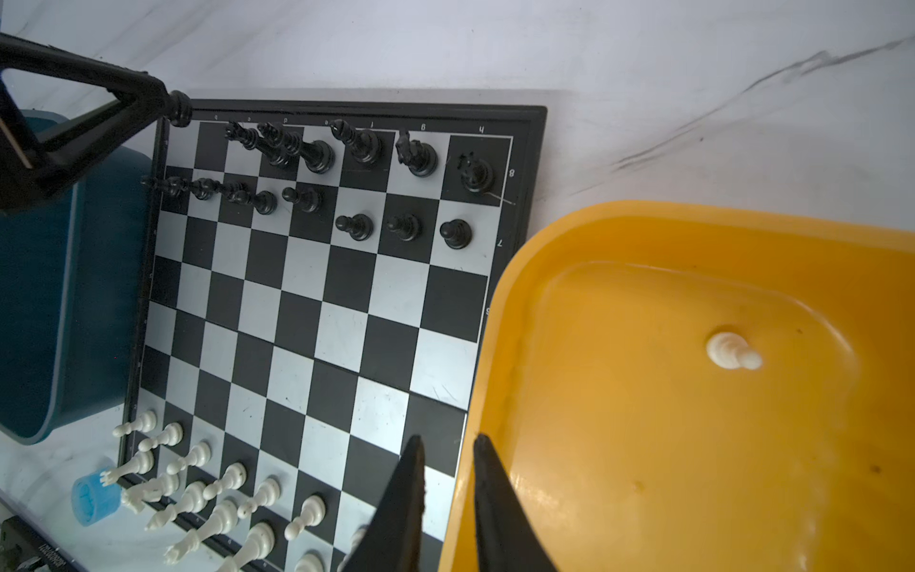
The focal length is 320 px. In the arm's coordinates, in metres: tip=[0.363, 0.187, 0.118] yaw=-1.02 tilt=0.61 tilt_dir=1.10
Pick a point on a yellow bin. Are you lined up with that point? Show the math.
Yellow bin: at (644, 213)
Going straight down, the gripper lands at: (473, 407)
Error right in the image: about 0.061 m
Error up in the image: about 0.069 m
Image right, in the arm's axes = (cos(yaw), sin(yaw)) = (cos(-1.02), sin(-1.02)) = (0.523, -0.852)
Image up, in the arm's axes = (-sin(yaw), cos(yaw)) = (0.852, 0.523)
Move = error right * image right + error up * image up = 0.061 * (0.523, -0.852) + 0.069 * (0.852, 0.523) = (0.091, -0.016) m
New position = tip + move = (0.363, 0.187) + (0.091, -0.016) = (0.454, 0.171) m
Length of the move = sqrt(0.091^2 + (-0.016)^2) = 0.092 m
Lined up (within 0.02 m)? 0.092 >= 0.02, so no
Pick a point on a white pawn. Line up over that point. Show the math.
White pawn: at (733, 352)
Going straight down, the gripper lands at: (473, 407)
Error right in the image: about 0.106 m
Error up in the image: about 0.018 m
Image right, in the arm's axes = (cos(yaw), sin(yaw)) = (cos(-1.02), sin(-1.02)) = (0.523, -0.852)
Image up, in the arm's axes = (-sin(yaw), cos(yaw)) = (0.852, 0.523)
Move = error right * image right + error up * image up = 0.106 * (0.523, -0.852) + 0.018 * (0.852, 0.523) = (0.071, -0.081) m
New position = tip + move = (0.363, 0.187) + (0.071, -0.081) = (0.434, 0.106) m
Length of the move = sqrt(0.071^2 + (-0.081)^2) = 0.108 m
Lined up already (within 0.02 m)? 0.108 >= 0.02, so no
